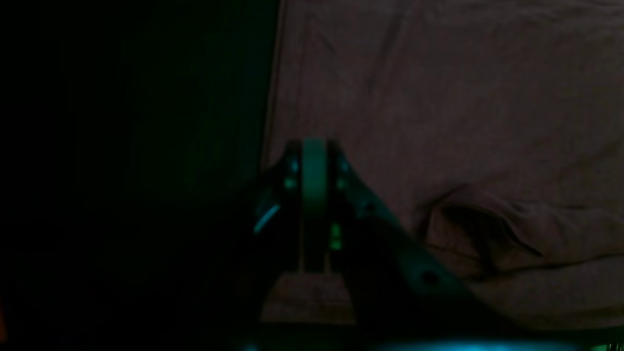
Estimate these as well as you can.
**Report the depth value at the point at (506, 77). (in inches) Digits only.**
9.0

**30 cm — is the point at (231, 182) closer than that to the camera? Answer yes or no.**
Yes

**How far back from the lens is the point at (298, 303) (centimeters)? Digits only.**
19.3

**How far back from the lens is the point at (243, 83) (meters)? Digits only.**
0.196

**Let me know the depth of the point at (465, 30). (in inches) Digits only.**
8.8

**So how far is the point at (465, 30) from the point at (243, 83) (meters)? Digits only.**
0.162

